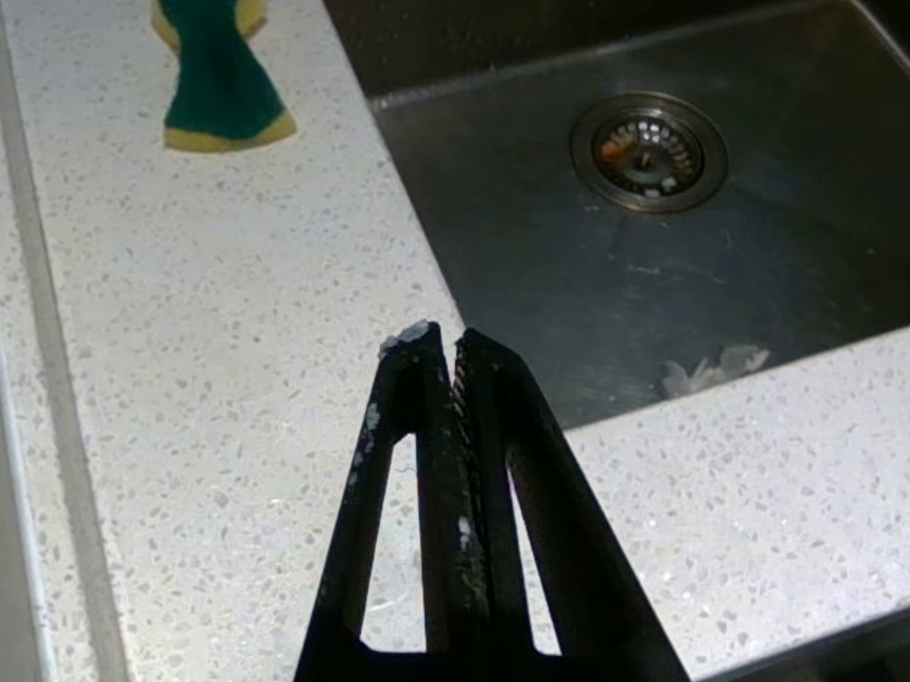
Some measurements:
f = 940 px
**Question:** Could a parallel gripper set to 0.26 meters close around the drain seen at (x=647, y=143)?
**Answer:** Yes

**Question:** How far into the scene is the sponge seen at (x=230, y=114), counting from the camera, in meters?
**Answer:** 0.416

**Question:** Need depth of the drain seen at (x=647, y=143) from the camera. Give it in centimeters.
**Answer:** 69.9

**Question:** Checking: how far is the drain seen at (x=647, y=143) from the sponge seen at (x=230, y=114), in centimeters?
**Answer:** 39.8

